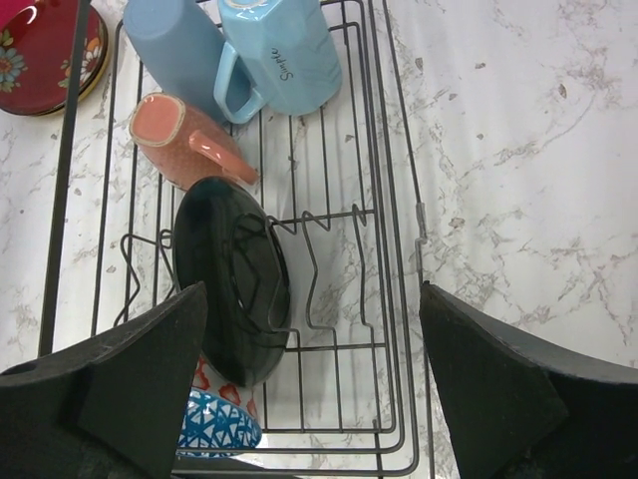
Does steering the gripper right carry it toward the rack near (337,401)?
yes

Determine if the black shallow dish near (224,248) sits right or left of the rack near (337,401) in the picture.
left

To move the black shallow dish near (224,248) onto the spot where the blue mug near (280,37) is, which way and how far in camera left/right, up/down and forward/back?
right 3 centimetres; up 15 centimetres; forward 4 centimetres

